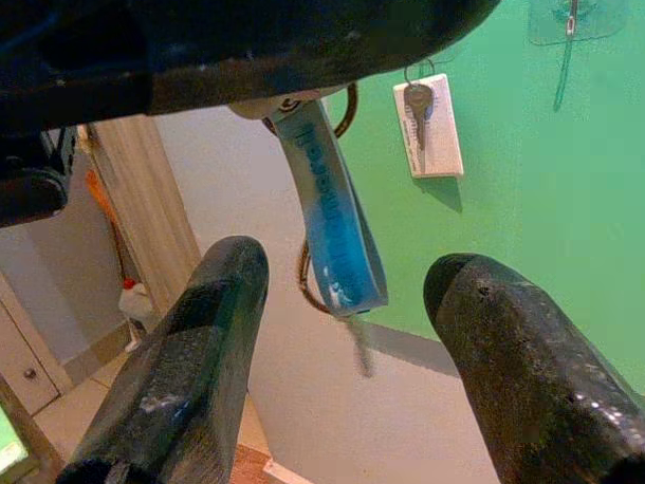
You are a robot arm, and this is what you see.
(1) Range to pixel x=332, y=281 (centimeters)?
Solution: 10.4
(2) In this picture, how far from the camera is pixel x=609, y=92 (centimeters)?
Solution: 27.7
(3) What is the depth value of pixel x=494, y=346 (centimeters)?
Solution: 7.5
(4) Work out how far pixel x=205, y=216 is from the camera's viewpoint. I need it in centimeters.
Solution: 59.3
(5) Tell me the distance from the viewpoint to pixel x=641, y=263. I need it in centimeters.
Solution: 31.2
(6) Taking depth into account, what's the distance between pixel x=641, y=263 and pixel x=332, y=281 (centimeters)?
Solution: 31.1
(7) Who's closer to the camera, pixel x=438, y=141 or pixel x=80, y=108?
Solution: pixel x=80, y=108
